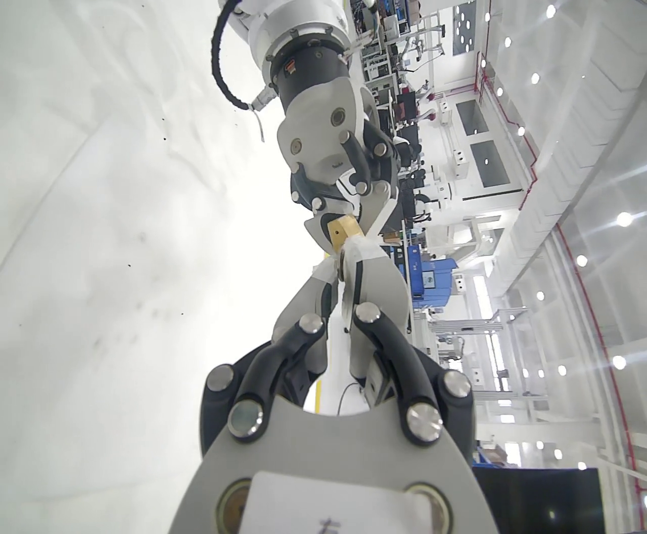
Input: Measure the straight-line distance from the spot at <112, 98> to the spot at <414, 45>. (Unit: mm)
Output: About 7365 mm.
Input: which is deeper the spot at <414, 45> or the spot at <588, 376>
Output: The spot at <414, 45>.
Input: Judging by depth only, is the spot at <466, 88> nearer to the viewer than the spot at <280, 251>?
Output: No.
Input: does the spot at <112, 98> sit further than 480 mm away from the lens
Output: No.
